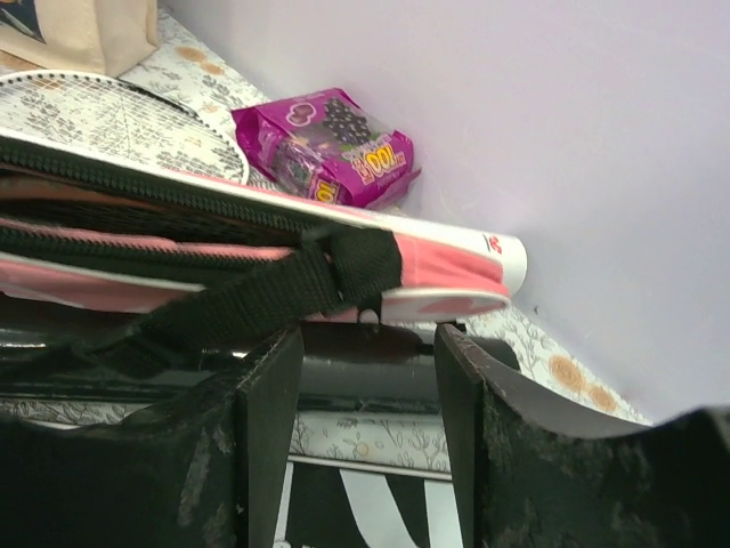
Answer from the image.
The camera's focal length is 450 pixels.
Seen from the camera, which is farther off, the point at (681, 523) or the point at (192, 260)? The point at (192, 260).
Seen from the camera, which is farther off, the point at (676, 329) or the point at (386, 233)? The point at (676, 329).
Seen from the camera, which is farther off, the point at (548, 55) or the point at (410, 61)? The point at (410, 61).
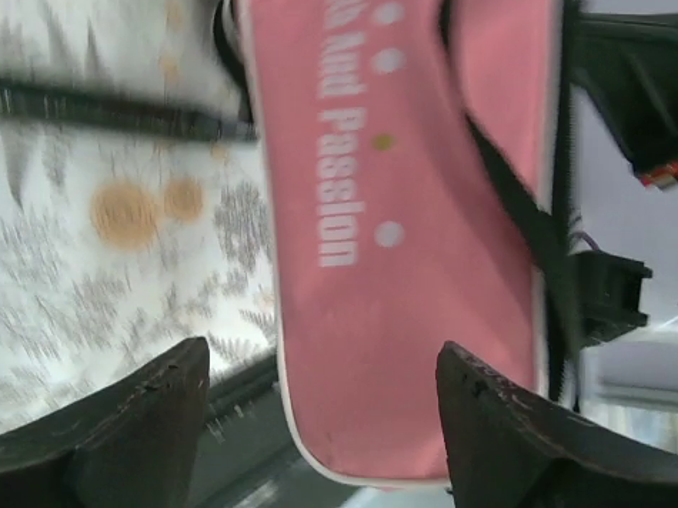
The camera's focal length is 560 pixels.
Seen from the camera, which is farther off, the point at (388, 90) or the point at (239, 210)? The point at (239, 210).
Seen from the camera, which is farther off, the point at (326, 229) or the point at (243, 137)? The point at (243, 137).
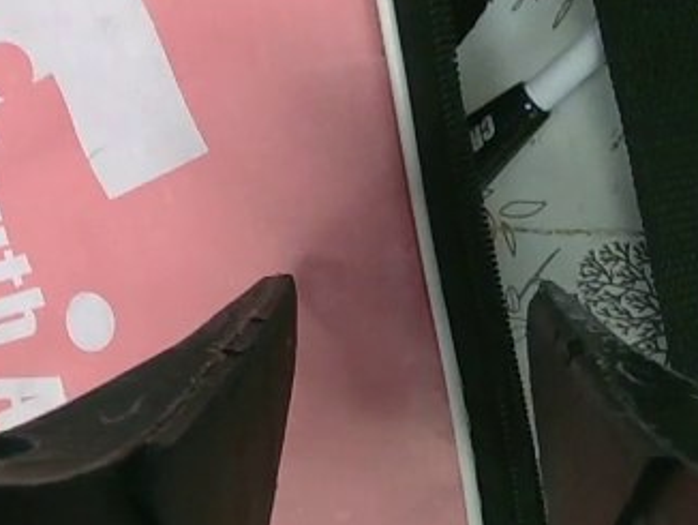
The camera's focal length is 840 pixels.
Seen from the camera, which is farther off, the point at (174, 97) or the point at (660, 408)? The point at (174, 97).
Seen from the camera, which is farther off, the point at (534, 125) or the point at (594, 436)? The point at (534, 125).
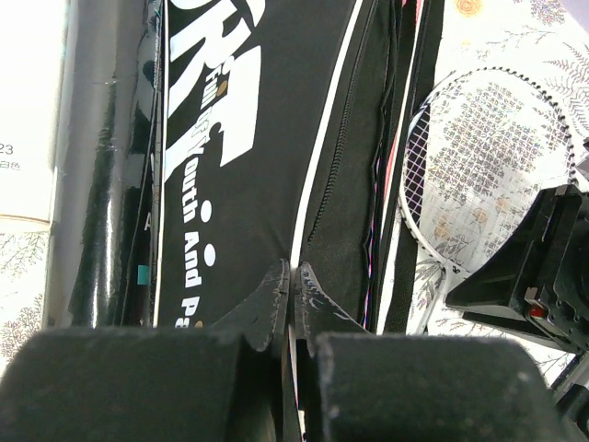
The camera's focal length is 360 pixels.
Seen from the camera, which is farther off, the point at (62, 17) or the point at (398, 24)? The point at (398, 24).
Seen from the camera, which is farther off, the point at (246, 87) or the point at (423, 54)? The point at (423, 54).
